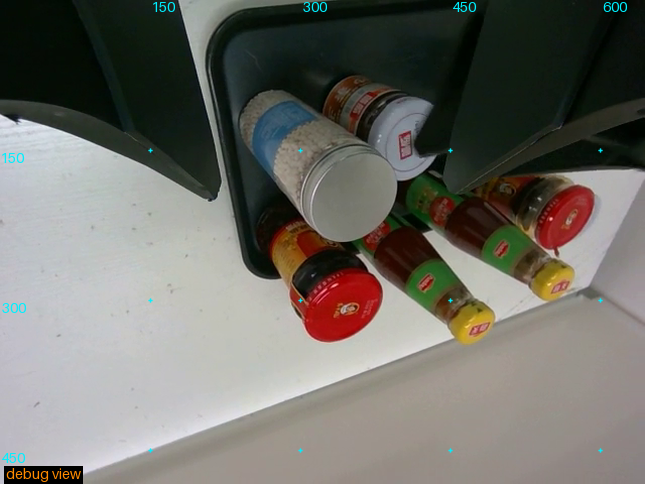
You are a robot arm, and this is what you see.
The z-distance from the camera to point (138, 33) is 3.3 inches.
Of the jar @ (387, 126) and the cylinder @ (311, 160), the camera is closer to the cylinder.
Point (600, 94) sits 2.7 inches from the camera.
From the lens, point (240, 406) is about 20.6 inches away.
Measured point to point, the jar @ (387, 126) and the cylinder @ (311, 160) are 3.2 inches apart.
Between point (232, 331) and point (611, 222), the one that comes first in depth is point (232, 331).
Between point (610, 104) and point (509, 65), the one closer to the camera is point (610, 104).
